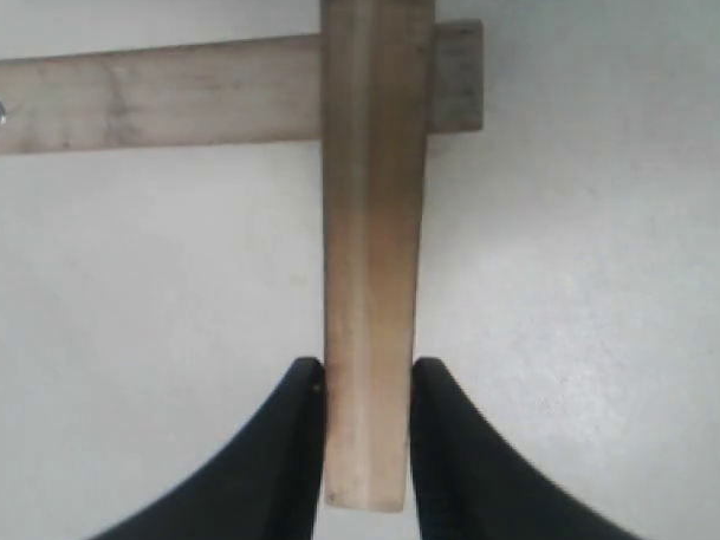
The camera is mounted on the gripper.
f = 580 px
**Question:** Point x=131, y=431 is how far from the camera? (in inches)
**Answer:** 9.3

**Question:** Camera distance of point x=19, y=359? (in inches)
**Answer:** 9.3

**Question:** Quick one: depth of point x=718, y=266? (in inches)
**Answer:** 5.5

